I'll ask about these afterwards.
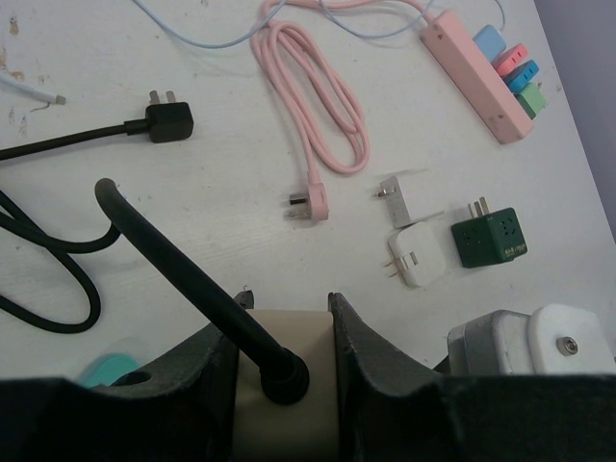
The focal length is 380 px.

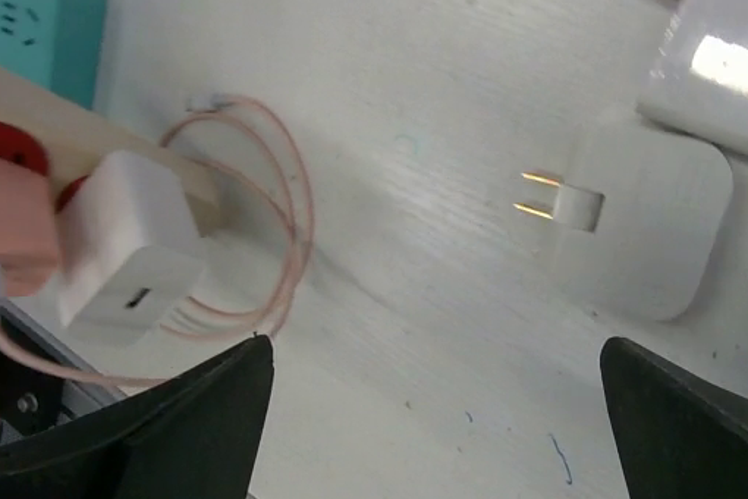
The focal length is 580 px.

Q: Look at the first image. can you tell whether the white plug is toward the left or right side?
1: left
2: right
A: 2
